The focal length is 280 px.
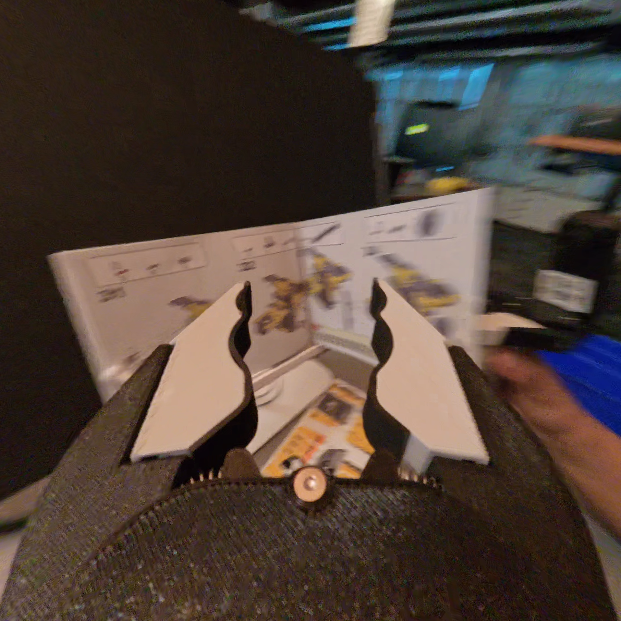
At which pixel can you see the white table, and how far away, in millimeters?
(288,404), 405 millimeters

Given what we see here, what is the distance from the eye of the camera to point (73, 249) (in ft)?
0.55

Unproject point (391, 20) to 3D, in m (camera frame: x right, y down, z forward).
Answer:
(1.320, -4.658, 4.365)

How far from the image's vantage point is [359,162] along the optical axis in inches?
13.39

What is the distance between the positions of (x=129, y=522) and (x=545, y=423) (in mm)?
324

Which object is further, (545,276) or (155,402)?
(545,276)

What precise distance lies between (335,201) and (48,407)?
0.983 ft

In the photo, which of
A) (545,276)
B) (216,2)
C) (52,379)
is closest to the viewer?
(52,379)

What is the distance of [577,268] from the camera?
222 millimetres

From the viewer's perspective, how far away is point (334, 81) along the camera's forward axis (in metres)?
0.29

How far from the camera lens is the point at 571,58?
423.0cm

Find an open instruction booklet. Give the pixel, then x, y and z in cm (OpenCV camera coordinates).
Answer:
[270, 287], at (-3.5, -2.2, 25.4)

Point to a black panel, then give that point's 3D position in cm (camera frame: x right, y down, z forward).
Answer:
[146,123], at (-10.8, -12.4, 18.5)

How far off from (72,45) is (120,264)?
0.12m

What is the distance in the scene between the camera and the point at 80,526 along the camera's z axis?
0.166 ft

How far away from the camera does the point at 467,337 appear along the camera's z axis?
0.19 m

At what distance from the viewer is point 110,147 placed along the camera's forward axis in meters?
0.17

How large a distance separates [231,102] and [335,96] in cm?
13.7

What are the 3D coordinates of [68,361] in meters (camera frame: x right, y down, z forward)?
(-0.148, 0.031, 0.173)

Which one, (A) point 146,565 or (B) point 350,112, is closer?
(A) point 146,565
